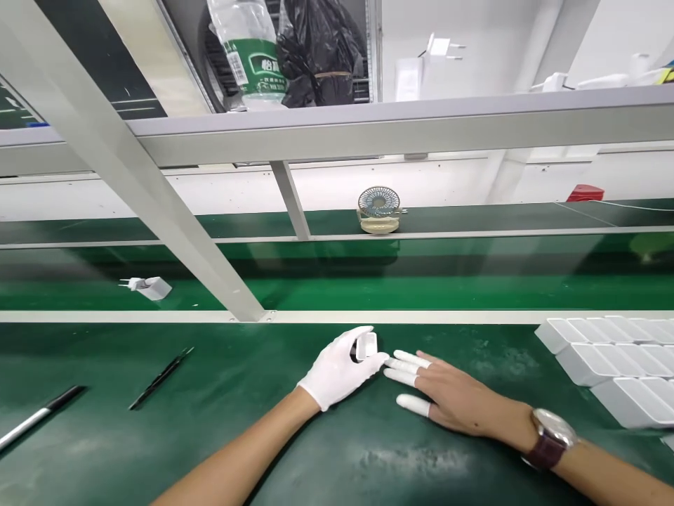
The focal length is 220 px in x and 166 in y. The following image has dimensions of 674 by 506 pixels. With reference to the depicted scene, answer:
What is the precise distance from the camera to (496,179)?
6.554ft

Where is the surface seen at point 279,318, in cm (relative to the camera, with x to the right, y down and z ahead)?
(-12.6, 19.5, 51.5)

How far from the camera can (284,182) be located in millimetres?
692

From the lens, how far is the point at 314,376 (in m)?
0.317

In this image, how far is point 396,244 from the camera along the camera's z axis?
0.945 m

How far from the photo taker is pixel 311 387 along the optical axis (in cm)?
30.4

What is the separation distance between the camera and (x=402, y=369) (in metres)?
0.338

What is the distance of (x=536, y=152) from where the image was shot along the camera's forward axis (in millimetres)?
1461

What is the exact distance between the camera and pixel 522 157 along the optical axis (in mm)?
1523

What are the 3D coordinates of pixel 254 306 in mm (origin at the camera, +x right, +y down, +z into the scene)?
(-176, 155, 500)

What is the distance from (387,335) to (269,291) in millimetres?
320

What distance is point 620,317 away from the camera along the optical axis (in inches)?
13.15

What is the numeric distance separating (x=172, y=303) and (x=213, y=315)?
240 mm

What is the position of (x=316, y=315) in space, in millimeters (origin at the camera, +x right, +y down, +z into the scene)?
(-45, 191, 510)
